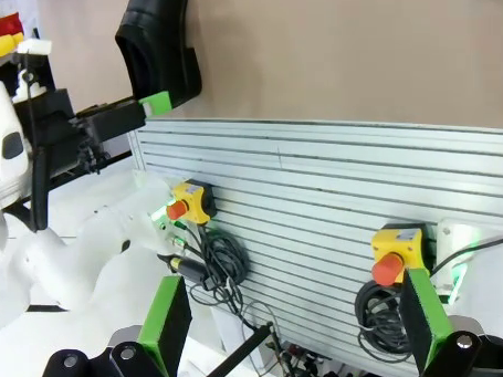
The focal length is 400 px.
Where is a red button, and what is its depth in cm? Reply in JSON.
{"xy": [390, 266], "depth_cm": 55.1}
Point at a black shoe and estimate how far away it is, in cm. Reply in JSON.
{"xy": [159, 60], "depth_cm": 49.2}
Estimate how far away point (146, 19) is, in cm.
48.0
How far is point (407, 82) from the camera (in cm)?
38.9
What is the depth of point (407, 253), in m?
0.56
